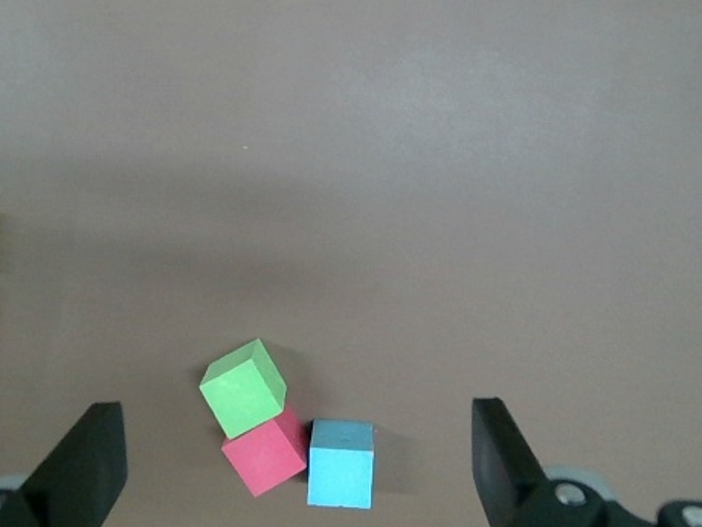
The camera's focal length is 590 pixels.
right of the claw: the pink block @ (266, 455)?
no

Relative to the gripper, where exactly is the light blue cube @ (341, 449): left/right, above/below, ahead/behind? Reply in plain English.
You'd move 0.6 inches to the right, 9.2 inches down and 14.9 inches forward.

